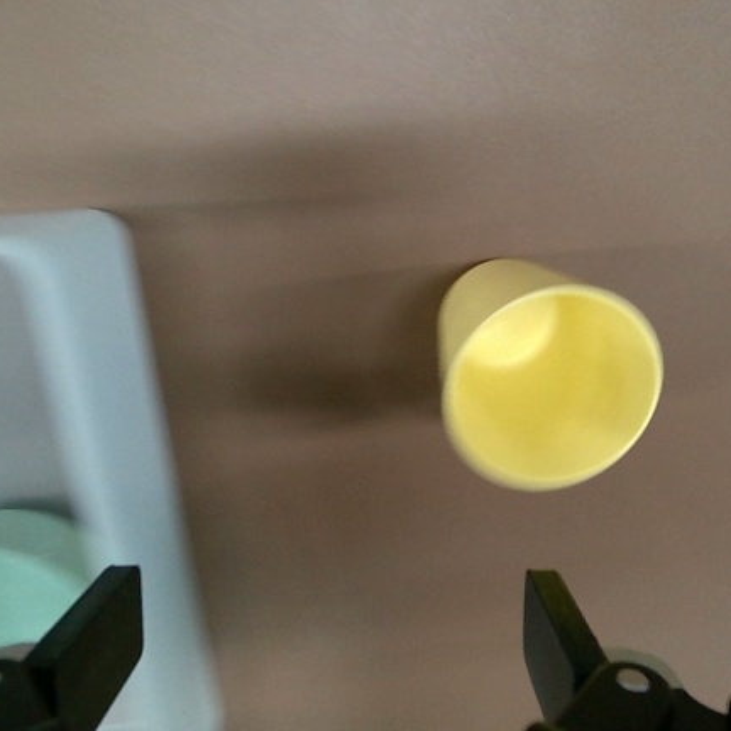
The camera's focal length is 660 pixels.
Q: What is the depth gap between the gripper fingertips and the cup at [550, 359], along the approach direction only in metres? Format: JSON
A: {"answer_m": 0.140}
Q: How much should the hand move in the plane normal to the approach direction to point right at the cup at [550, 359] in metres? Format: JSON Use signs: + is left and up.
A: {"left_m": -0.089, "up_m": 0.038}
